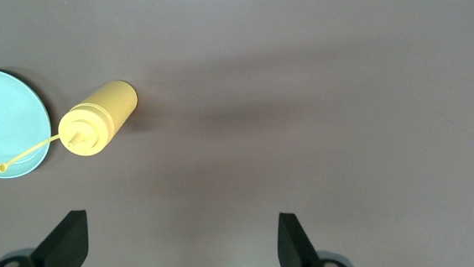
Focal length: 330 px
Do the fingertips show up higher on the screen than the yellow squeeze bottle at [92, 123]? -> No.
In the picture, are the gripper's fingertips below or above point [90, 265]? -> Above.
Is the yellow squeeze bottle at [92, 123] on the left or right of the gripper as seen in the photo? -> Left.
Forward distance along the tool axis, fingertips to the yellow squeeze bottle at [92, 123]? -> 23.4 cm.
